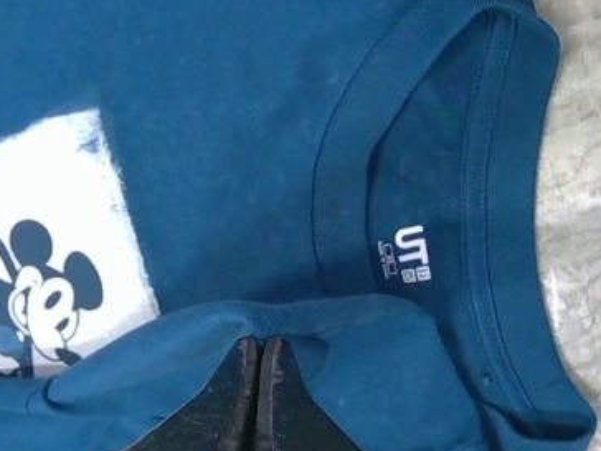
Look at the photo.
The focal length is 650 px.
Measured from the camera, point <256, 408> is 10.0 centimeters away.
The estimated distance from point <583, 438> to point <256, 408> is 18.6 centimeters.
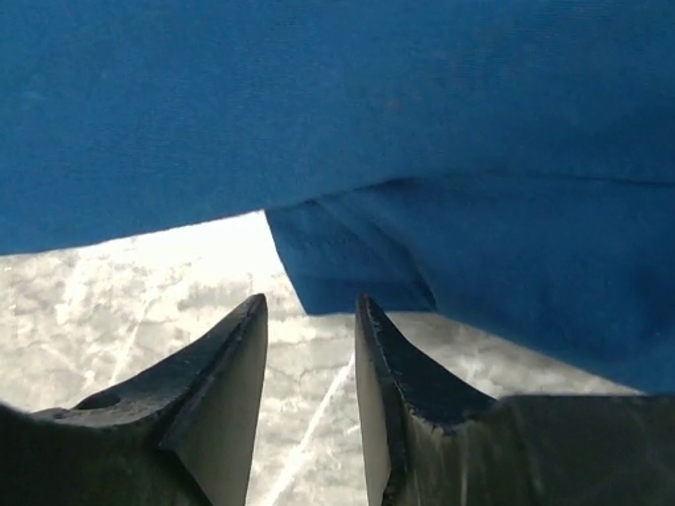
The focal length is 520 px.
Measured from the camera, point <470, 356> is 18.0 centimeters away.
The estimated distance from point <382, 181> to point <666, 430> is 13.3 centimeters.
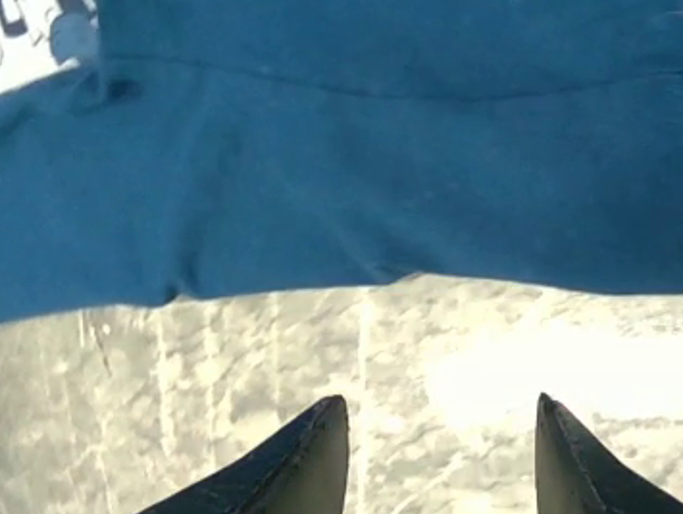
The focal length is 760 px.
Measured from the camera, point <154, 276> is 29.7 centimeters away.
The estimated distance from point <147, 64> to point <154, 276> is 7.6 centimeters.
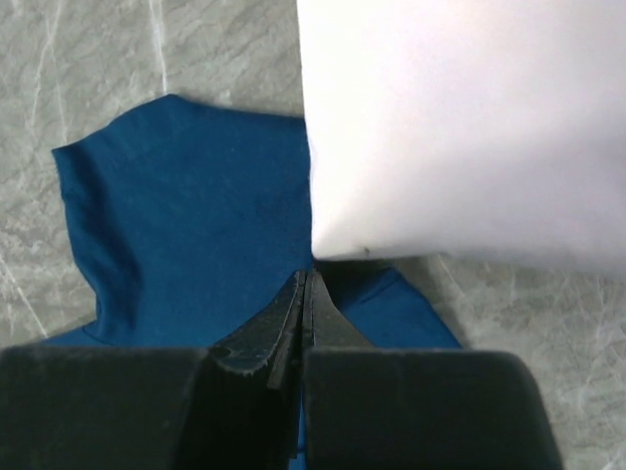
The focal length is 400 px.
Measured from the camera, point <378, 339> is 21.0 centimeters away.
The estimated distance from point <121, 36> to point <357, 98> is 16.4 centimeters.
